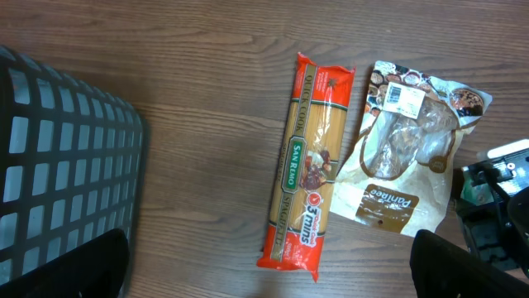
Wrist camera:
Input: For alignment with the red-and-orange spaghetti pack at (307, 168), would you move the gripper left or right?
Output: right
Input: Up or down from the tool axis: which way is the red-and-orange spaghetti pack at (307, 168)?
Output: down
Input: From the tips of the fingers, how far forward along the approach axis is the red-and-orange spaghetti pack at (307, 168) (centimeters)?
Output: 24.9
